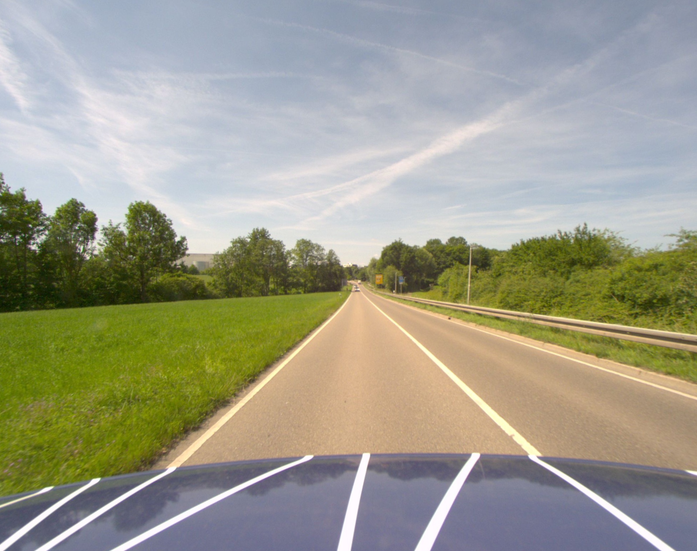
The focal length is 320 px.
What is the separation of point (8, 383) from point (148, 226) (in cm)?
5977

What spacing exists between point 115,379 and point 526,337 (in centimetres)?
1062

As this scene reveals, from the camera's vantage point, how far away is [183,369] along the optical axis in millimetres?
6747

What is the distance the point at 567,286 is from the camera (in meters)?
17.3

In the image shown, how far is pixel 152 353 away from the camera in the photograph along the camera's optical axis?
29.3ft

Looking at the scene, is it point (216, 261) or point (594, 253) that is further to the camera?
point (216, 261)

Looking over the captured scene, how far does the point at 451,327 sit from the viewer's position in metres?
14.0

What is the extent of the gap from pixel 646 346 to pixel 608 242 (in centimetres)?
2103

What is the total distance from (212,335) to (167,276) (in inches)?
2392

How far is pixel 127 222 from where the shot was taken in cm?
5520

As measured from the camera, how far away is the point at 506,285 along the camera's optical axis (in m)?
20.6

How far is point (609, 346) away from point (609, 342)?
1.25 ft

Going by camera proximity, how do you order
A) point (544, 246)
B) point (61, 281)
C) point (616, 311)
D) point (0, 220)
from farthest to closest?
point (61, 281)
point (0, 220)
point (544, 246)
point (616, 311)

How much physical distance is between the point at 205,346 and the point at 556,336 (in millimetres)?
10260

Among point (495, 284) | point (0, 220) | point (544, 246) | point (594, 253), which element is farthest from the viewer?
point (0, 220)

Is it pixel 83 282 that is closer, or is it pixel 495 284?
pixel 495 284

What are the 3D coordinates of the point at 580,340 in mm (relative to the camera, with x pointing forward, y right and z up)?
(8349, 6324, -1785)

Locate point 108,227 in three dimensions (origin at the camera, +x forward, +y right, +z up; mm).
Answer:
(52617, -36720, 7147)

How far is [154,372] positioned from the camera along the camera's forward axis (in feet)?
21.3

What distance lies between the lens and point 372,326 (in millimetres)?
14193

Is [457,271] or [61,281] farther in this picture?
[61,281]

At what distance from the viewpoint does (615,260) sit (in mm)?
19576

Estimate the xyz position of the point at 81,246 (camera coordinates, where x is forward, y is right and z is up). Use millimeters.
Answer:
(49265, -38154, 3968)
